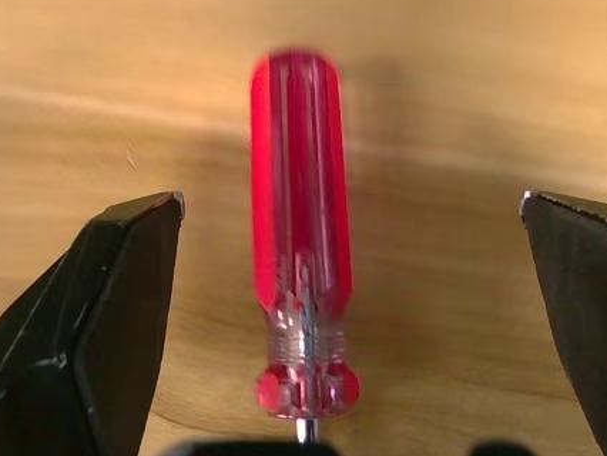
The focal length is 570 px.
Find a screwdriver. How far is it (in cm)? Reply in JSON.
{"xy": [307, 382], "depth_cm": 10.5}
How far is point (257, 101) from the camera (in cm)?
12.4
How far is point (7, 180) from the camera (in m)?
0.128
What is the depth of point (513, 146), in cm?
14.3
